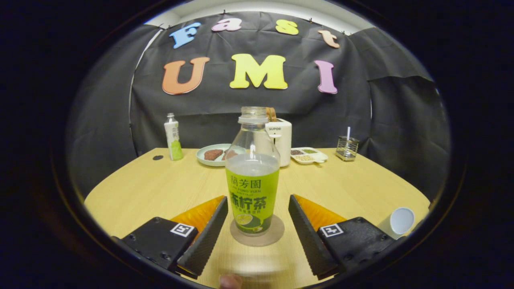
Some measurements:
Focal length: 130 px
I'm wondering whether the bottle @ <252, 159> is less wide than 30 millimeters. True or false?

False.

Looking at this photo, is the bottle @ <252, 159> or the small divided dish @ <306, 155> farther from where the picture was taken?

The small divided dish.

